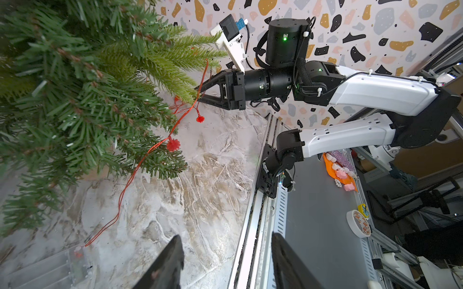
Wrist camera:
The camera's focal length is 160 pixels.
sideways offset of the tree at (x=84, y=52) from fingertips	10.7 cm to the left
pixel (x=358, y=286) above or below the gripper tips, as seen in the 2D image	below
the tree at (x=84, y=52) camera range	12.0 cm
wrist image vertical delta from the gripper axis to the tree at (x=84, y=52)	9.4 cm up
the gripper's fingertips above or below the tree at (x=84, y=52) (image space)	below
